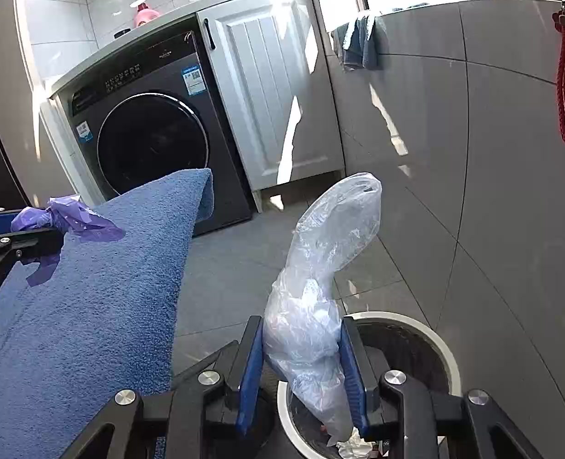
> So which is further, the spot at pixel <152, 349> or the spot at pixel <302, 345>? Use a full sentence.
Checking the spot at pixel <152, 349> against the spot at pixel <302, 345>, the farther from the camera turns out to be the spot at pixel <152, 349>.
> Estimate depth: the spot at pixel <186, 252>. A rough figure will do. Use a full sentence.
Judging by eye, the spot at pixel <186, 252> is 0.35m from the camera.
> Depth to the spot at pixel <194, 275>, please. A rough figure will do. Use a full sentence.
The picture puts the spot at pixel <194, 275> at a depth of 1.01m.
